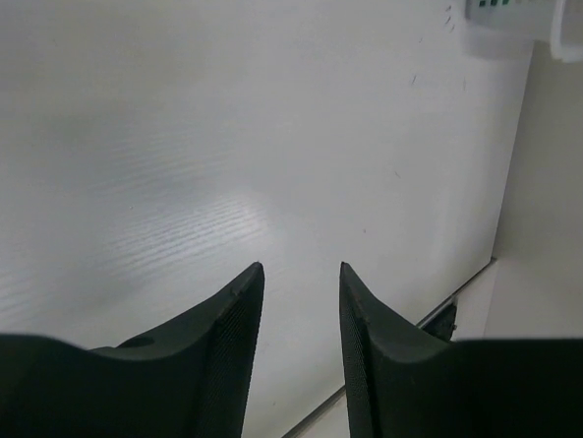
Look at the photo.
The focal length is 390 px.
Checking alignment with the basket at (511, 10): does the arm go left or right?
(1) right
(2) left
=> 1
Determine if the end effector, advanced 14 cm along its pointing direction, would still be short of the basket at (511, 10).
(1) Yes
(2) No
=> 1
